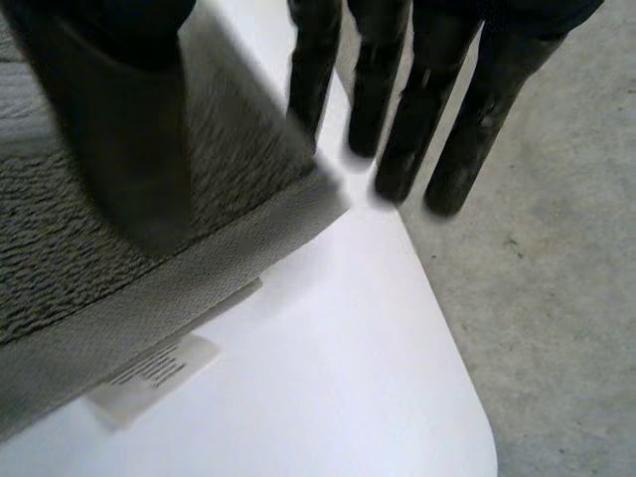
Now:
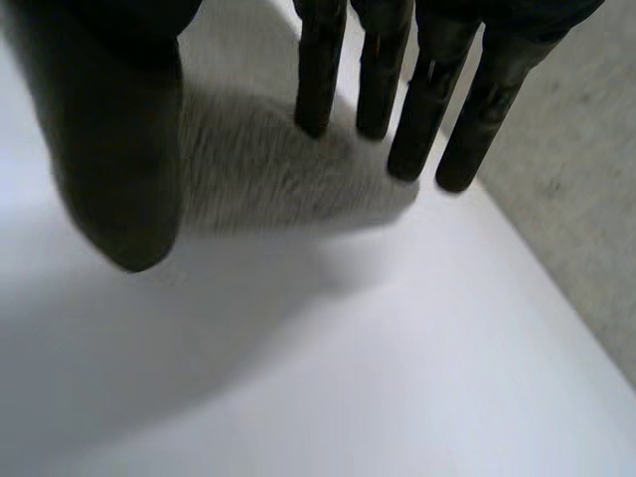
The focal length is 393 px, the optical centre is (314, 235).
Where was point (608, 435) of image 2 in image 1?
[379, 363]
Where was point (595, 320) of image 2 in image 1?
[426, 249]
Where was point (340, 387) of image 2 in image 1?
out of view
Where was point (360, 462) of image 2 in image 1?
out of view
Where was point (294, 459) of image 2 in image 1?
out of view
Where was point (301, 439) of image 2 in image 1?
out of view
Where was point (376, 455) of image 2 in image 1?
out of view
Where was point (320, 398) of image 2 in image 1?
out of view
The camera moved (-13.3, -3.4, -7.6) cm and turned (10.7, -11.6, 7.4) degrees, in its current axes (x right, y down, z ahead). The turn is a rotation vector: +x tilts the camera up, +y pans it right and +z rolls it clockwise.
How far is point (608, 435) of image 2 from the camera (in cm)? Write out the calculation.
Match in image 1: (379, 363)
Lens distortion: small
With the camera's turn undone = (379, 363) rotated by (-10.7, 11.6, -7.4) degrees = (499, 445)
Parallax in x = 499 - 608 = -109 px
Pixels from centre = 499 - 314 = 185 px
Depth = (focal length × move right - pixels from centre × move ahead) / parallax = (393 × (-13.3) - 185 × (-7.6)) / (-109) = (-5226.9 - (-1406)) / (-109) = -3820.9 / (-109) = 35.1 cm
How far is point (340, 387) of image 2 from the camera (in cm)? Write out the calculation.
Match in image 1: out of view, so can't triangulate
Estimated depth ≈ 16.9 cm
